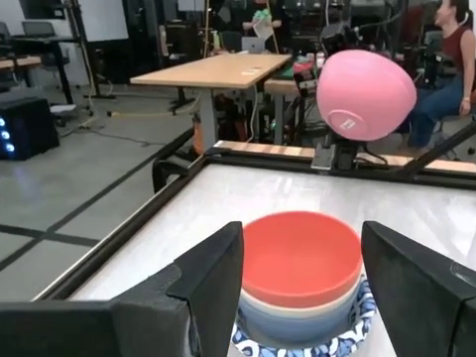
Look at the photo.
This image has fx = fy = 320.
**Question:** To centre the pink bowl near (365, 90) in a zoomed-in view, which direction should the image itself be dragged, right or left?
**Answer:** left

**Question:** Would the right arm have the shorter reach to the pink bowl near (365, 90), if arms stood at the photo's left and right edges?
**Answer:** yes

